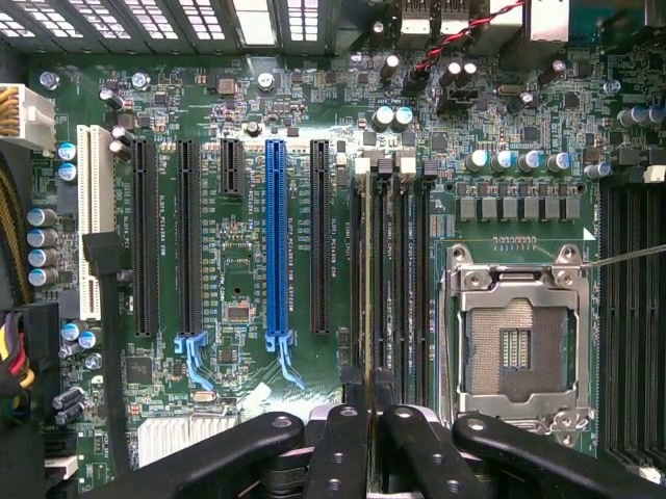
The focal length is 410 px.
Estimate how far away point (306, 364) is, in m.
0.198
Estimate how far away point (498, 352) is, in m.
0.200
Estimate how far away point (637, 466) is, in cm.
19.3
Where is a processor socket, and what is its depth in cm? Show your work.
Pixel: (514, 321)
Edges: (439, 344), (588, 344)
Apparent span = 588 − 439 = 149 px
Real span ≈ 7.6 cm
Distance from the camera = focal length × real span ÷ apparent span = 410 × 7.6 ÷ 149 = 20.9 cm
